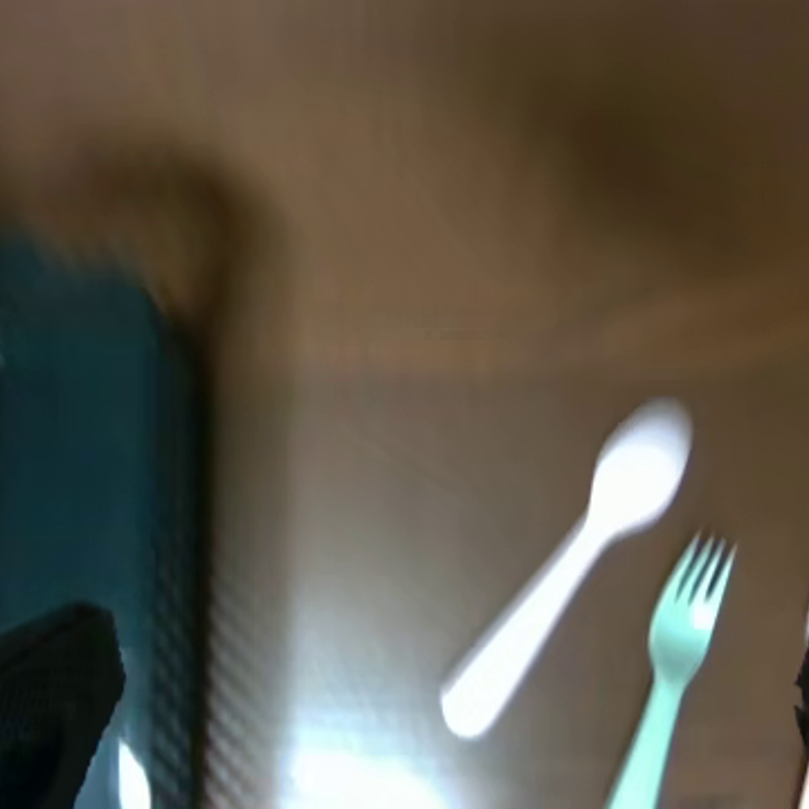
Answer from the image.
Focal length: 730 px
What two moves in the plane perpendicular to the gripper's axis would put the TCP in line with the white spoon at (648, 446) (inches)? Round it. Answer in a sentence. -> Move the gripper 3 inches right and 3 inches down.
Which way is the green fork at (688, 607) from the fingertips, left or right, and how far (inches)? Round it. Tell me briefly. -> Around 4 inches right.
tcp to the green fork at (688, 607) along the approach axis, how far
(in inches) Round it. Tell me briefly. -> About 7 inches along the axis.
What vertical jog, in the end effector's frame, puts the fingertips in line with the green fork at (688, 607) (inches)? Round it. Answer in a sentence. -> The gripper's vertical error to the green fork at (688, 607), expressed in its own frame, is 5 inches down.
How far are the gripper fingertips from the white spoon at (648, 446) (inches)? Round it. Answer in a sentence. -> Distance is 9 inches.
